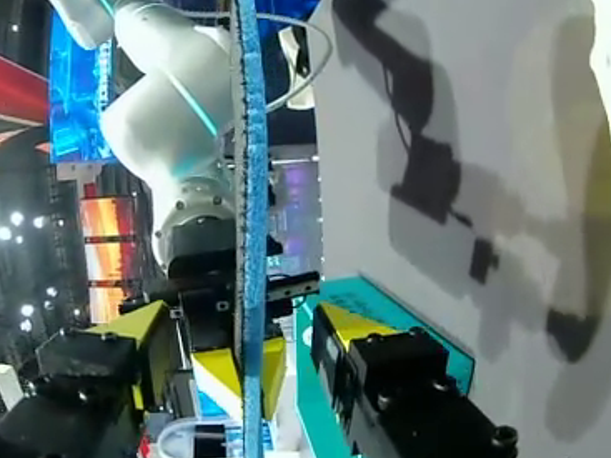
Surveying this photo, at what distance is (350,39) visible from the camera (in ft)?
1.93

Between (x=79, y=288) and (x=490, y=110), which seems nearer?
(x=490, y=110)

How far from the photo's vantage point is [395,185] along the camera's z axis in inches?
20.83

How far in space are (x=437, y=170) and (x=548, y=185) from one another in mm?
177

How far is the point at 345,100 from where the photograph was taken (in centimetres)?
67.5

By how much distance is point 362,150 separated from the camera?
63.5 cm

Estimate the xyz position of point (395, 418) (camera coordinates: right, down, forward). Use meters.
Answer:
(0.021, 0.042, 0.067)

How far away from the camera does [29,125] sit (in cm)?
396.8

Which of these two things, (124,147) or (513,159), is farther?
(124,147)

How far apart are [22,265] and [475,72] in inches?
249.42

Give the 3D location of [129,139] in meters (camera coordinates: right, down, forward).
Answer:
(-0.174, -0.086, 0.309)

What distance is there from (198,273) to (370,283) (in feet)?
1.57

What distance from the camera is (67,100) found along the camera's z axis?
74.46 inches

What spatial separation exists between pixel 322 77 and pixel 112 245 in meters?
5.75

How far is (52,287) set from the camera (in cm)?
522.1

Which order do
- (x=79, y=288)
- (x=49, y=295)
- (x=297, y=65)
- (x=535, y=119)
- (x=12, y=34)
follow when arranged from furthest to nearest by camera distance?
(x=79, y=288) → (x=49, y=295) → (x=12, y=34) → (x=297, y=65) → (x=535, y=119)

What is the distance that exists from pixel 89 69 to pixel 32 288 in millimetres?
4766

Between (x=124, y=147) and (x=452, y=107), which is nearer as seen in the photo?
(x=124, y=147)

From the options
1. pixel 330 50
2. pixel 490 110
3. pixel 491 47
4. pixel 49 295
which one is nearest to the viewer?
pixel 491 47

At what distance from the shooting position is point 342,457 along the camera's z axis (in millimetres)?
555

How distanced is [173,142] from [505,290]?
0.36 meters

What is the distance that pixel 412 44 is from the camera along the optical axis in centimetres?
40.8

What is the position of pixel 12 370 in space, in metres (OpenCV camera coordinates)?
(-4.127, 2.325, 3.540)
